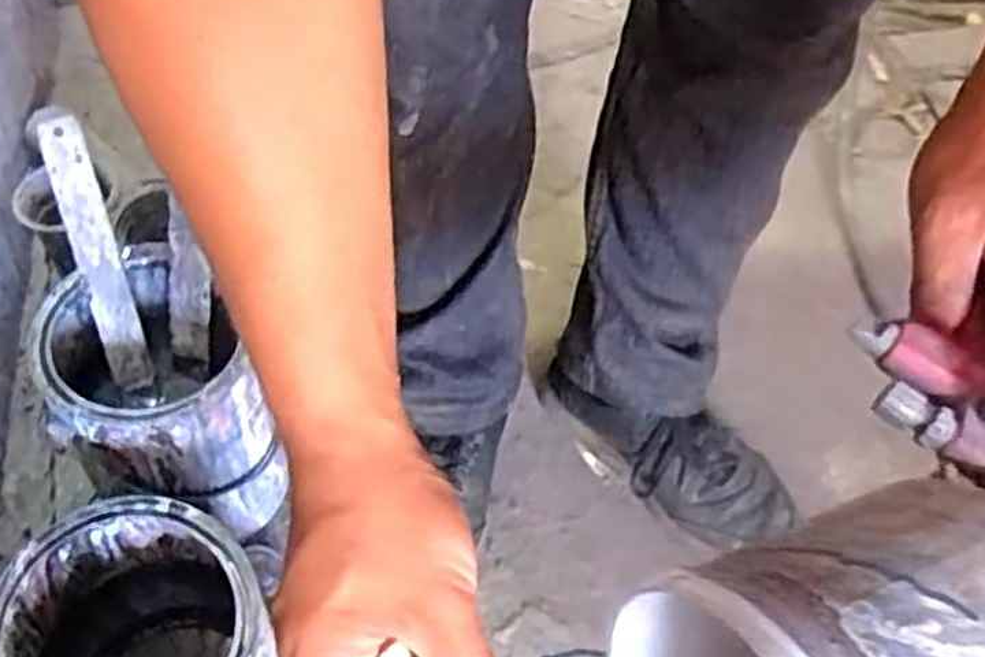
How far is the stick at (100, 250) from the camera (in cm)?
70.5
